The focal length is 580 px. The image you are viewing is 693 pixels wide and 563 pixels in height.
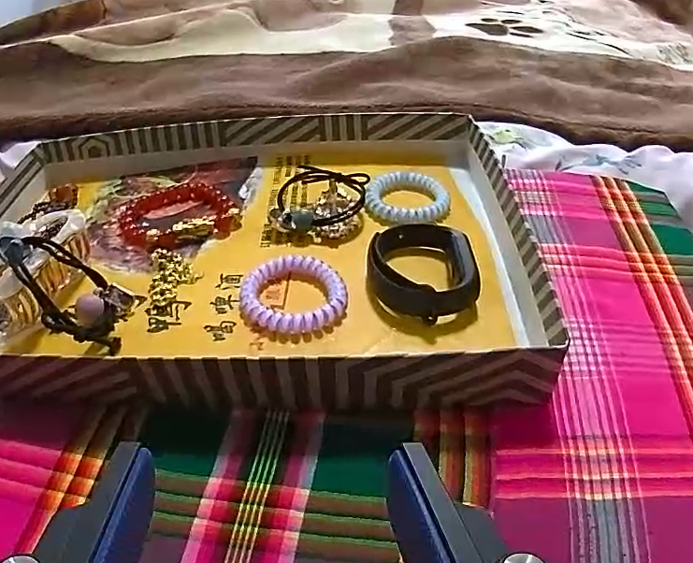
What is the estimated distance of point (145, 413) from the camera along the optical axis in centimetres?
23.6

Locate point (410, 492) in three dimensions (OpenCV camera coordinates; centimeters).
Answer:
(1.3, 3.9, 10.2)

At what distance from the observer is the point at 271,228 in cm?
33.7

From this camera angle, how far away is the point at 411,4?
3.471 feet

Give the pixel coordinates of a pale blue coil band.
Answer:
(407, 196)

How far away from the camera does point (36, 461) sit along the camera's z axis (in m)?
0.212

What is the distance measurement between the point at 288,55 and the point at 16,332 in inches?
24.94

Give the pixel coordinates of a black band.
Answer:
(423,267)

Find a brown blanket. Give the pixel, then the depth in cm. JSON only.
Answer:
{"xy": [365, 51], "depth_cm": 78.0}

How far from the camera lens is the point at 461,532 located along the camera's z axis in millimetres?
87

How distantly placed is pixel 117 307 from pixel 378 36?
2.317ft

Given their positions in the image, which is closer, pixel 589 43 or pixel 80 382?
pixel 80 382

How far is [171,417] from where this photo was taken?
234 mm

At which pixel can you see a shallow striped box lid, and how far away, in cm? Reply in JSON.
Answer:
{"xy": [234, 383], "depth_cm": 22.3}

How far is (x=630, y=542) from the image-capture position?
0.599ft

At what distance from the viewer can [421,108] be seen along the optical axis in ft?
1.950

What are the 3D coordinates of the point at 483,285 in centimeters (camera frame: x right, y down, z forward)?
(7.2, 0.2, 29.7)

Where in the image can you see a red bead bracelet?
[178, 215]

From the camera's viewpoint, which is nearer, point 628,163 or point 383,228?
point 383,228

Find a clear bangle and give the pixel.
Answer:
(9, 271)

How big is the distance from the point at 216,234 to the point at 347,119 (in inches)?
5.21

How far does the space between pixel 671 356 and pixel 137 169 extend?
37.8 cm

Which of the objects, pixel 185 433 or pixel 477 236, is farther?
pixel 477 236
